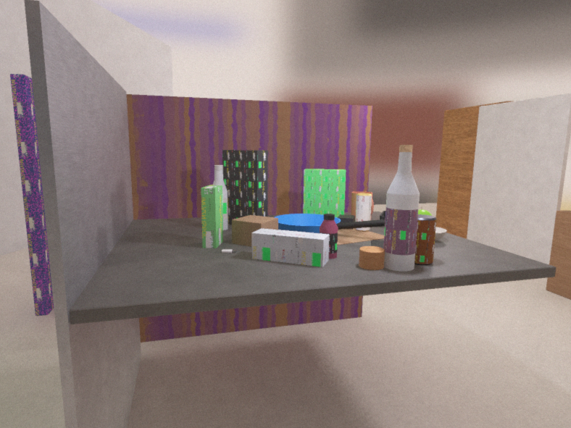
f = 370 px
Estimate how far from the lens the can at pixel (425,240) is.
0.93 m
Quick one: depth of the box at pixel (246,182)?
1.35 m
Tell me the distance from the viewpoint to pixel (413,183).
0.88 m
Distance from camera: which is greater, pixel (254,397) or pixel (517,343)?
Pixel (517,343)
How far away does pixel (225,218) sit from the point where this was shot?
1.33 m
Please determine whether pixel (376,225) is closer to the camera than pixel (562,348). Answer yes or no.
Yes
